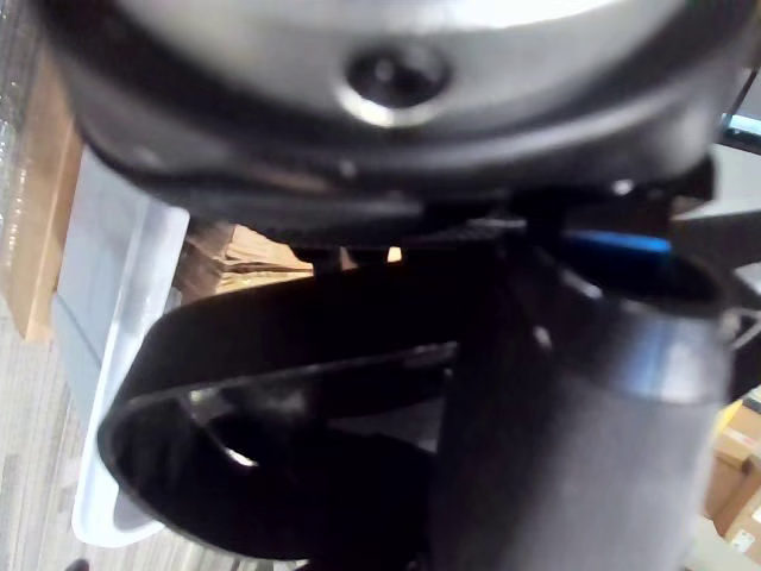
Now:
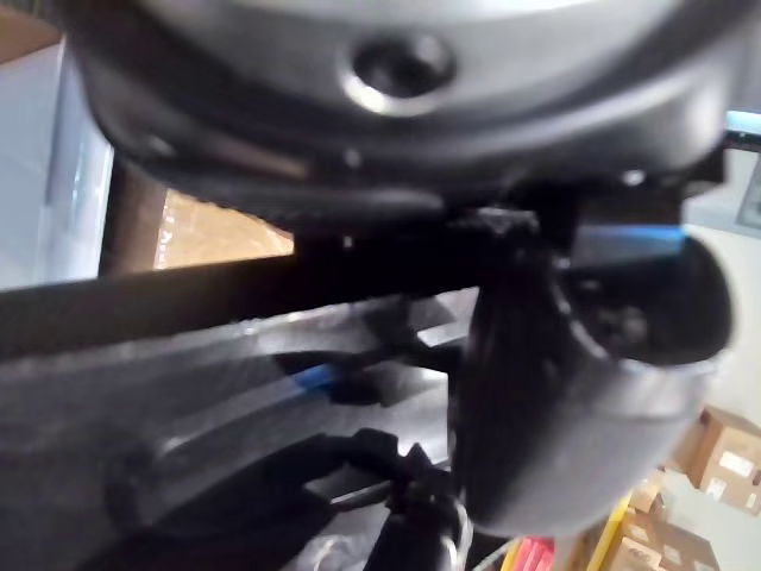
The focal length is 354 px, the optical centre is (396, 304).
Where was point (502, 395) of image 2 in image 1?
on the gripper
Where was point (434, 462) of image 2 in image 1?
hidden
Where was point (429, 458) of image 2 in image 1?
hidden
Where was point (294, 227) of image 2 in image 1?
on the gripper
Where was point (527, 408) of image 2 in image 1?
on the gripper
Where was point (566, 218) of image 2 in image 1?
on the gripper
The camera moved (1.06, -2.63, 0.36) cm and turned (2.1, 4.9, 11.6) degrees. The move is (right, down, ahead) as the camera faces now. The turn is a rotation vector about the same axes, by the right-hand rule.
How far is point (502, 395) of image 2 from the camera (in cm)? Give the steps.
In image 1: it moves with the camera, so can't triangulate
Depth by eye ≈ 6.6 cm
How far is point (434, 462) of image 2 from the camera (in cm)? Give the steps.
In image 1: hidden, so can't triangulate
Depth by eye ≈ 12.4 cm
